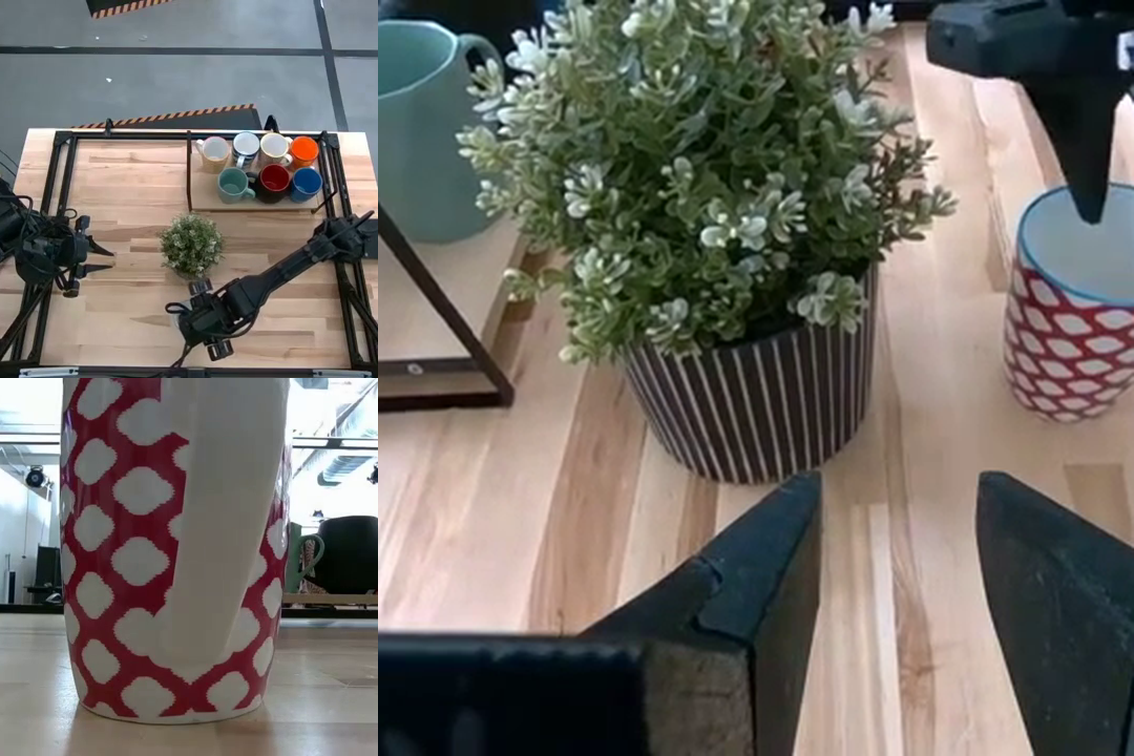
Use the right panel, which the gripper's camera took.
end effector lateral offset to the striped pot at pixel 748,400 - 53 mm left.
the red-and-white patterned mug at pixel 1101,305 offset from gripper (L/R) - 98 mm right.
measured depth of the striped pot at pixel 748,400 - 295 mm.
